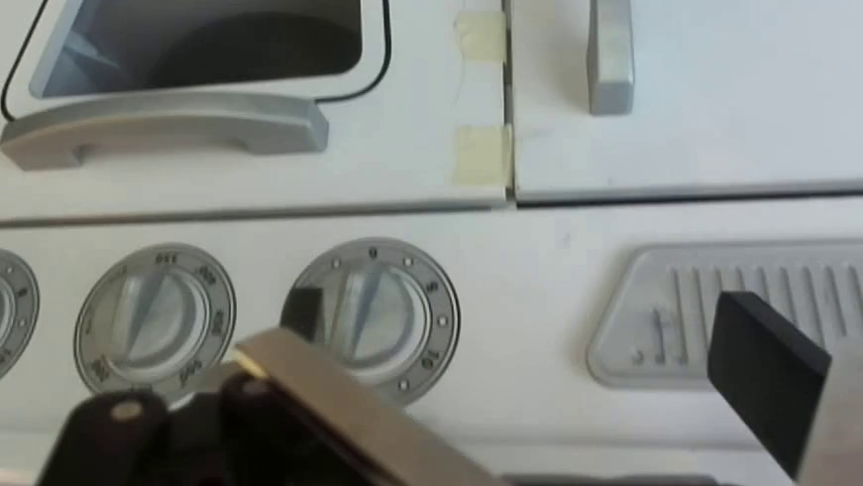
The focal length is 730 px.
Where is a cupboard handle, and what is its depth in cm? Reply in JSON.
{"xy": [276, 123], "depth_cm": 24.1}
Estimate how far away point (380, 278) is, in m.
0.226
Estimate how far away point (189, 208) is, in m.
0.255
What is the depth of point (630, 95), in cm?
22.7
